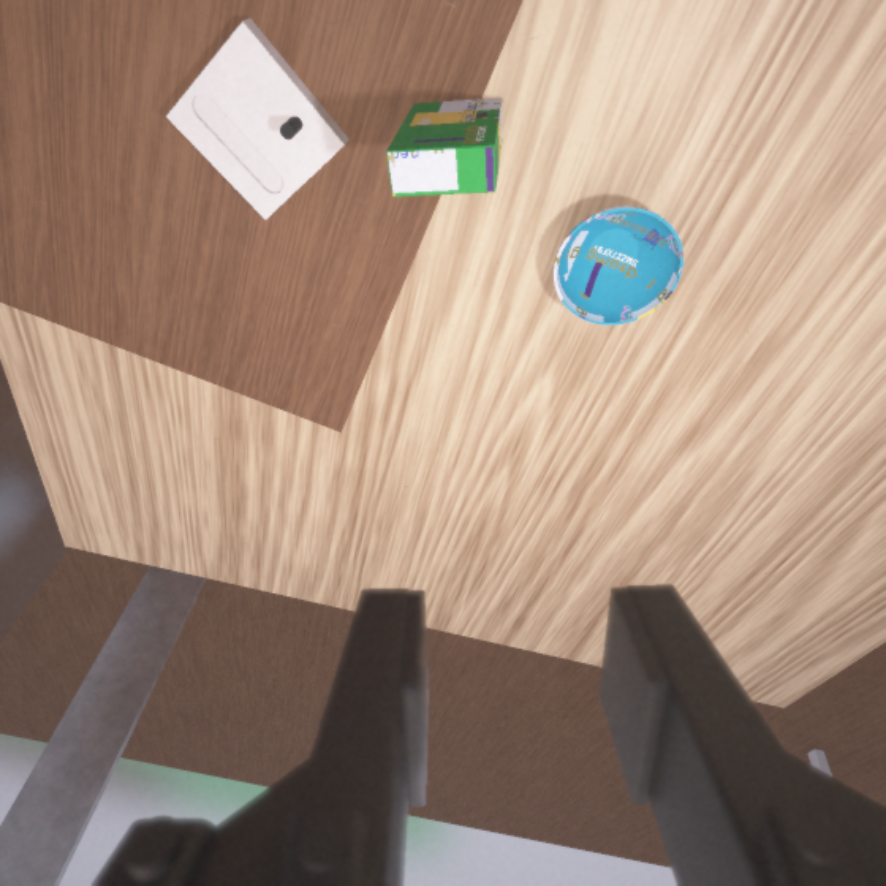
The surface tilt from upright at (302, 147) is 90°.
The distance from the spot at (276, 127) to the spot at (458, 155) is 15.4 cm.
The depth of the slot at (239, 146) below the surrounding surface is 0.4 cm.
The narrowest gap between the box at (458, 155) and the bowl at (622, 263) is 6.9 cm.
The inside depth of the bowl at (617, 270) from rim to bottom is 2.9 cm.
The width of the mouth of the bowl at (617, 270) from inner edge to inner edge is 8.2 cm.
